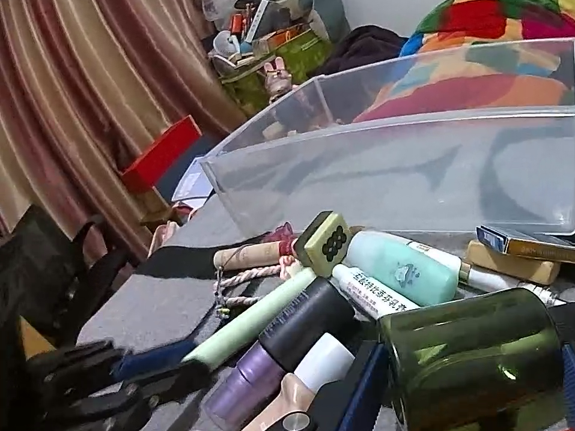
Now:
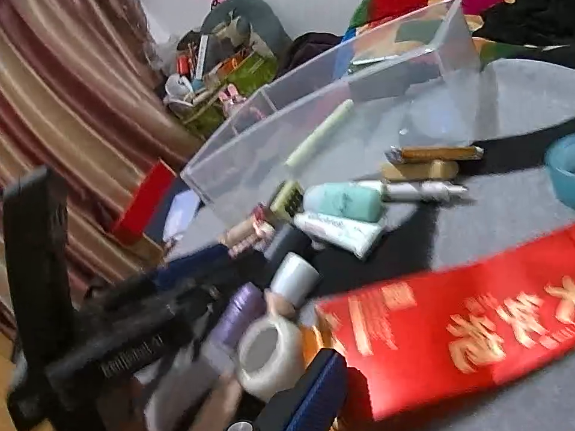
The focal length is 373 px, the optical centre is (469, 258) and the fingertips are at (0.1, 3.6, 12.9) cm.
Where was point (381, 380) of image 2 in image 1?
out of view
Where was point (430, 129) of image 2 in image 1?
[526, 203]
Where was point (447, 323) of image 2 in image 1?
out of view
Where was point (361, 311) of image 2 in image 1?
out of view
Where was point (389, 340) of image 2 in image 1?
out of view
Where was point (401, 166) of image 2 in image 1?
[500, 257]
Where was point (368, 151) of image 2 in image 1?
[438, 199]
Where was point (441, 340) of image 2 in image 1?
out of view
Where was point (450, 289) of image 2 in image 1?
out of view
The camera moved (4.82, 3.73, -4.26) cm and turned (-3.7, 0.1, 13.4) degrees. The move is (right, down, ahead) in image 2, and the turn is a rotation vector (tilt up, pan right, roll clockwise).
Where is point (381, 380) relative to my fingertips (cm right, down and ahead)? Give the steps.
In image 1: out of view, so can't triangulate
Depth ≈ 11.7 cm
Right of the camera ≈ -2.9 cm
Down from the camera ≈ 4.1 cm
Offset = (right, down, depth) − fingertips = (-2.9, 4.1, 11.7) − (0.1, 3.6, 12.9) = (-3.0, 0.5, -1.2) cm
Would the fingertips close on that exact spot? maybe
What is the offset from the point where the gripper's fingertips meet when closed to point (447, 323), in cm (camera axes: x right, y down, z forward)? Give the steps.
In image 1: out of view, so can't triangulate
Depth ≈ 13.4 cm
Right of the camera = (x − centre x) × depth ÷ focal length = (447 − 469) × 13.4 ÷ 373 = -0.8 cm
Down from the camera = (y − centre y) × depth ÷ focal length = (323 − 258) × 13.4 ÷ 373 = 2.3 cm
Offset = (right, down, depth) − fingertips = (-0.8, 2.3, 13.4) − (0.1, 3.6, 12.9) = (-0.9, -1.3, 0.5) cm
Would the fingertips close on that exact spot? maybe
